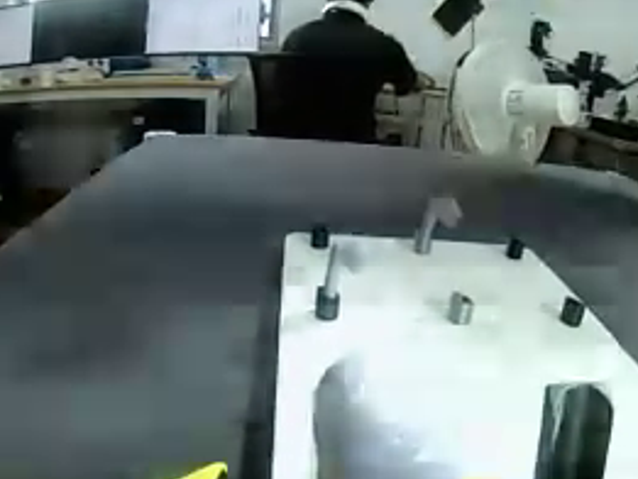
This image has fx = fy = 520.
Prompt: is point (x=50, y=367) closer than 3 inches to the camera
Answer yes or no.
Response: No

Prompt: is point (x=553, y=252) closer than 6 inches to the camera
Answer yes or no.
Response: No

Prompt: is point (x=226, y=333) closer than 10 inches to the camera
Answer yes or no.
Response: Yes

